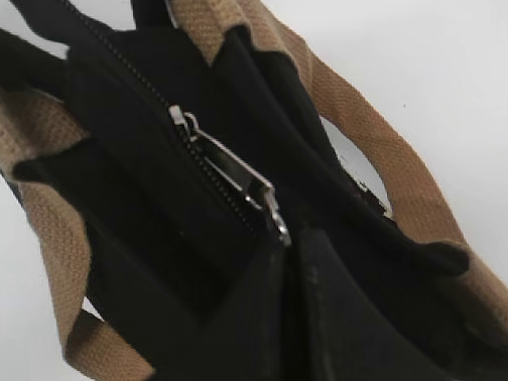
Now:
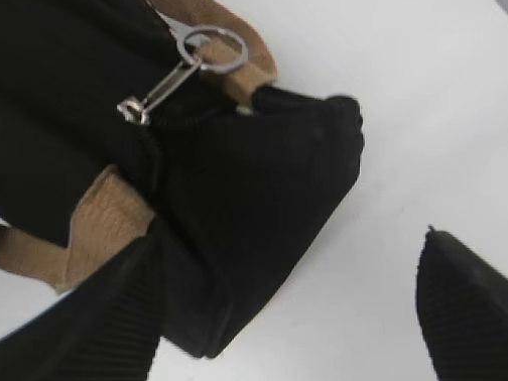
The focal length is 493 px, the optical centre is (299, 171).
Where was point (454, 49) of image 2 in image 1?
out of view
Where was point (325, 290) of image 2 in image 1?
out of view
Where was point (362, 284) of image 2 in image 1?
out of view
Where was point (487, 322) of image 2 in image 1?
on the gripper
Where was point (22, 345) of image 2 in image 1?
on the gripper
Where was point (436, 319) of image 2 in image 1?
on the gripper
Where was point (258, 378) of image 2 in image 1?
out of view
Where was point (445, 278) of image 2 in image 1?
on the gripper
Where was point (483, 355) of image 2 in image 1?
on the gripper
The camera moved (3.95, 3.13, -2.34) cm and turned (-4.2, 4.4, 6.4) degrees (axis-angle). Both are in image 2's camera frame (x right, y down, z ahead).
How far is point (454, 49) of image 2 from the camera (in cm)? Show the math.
Same point in image 1: out of view, so can't triangulate
Depth by eye ≈ 37.8 cm
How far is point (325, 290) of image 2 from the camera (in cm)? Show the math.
Same point in image 1: out of view, so can't triangulate
Depth by eye ≈ 33.6 cm
